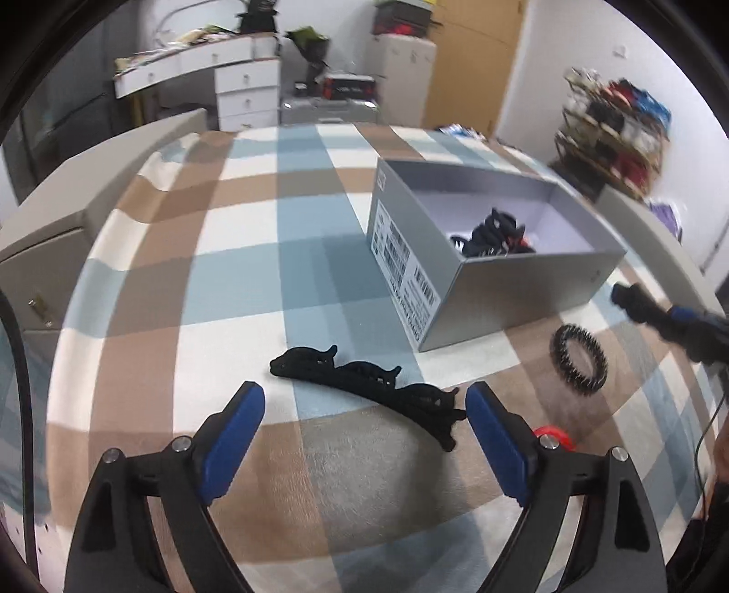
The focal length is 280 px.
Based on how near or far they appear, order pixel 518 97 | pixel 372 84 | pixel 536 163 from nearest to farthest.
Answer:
pixel 536 163 → pixel 372 84 → pixel 518 97

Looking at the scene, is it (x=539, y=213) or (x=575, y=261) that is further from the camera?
(x=539, y=213)

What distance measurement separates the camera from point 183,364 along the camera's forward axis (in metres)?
0.125

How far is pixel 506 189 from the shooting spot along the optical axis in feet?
0.620

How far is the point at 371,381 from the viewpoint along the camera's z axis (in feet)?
0.419

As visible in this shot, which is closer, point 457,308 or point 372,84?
point 457,308

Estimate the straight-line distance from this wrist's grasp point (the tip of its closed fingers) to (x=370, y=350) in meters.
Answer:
0.021

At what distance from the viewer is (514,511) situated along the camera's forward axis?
3.76 inches

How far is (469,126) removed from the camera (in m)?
1.853

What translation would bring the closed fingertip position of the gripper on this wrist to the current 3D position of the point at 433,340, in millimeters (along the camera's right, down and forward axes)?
(35, -20, 10)

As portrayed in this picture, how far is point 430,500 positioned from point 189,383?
0.128 metres

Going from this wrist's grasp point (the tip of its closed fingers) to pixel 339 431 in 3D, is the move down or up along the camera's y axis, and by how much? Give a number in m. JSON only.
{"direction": "down", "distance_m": 0.019}

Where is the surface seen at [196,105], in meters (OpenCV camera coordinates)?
(-1.090, -1.332, 1.186)

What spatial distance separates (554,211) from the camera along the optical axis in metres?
0.212

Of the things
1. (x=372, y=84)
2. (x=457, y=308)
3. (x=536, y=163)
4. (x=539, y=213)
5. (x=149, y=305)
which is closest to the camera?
(x=457, y=308)

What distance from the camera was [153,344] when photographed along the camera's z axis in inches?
5.05

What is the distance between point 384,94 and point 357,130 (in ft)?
3.813

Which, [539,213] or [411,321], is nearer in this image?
[411,321]

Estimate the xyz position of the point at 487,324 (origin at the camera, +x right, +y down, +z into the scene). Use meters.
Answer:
(0.068, 0.007, 0.146)

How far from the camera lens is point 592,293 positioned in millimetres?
180

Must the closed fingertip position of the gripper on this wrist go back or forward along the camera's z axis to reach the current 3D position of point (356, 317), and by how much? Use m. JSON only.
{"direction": "forward", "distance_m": 0.027}

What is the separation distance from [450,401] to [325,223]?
6.24 inches

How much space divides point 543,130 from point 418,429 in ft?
7.653

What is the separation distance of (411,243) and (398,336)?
0.051 metres

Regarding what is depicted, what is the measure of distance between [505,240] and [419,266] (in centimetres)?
7.3

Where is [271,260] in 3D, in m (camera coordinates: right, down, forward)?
(-0.063, -0.035, 0.179)

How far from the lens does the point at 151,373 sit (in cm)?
11.8
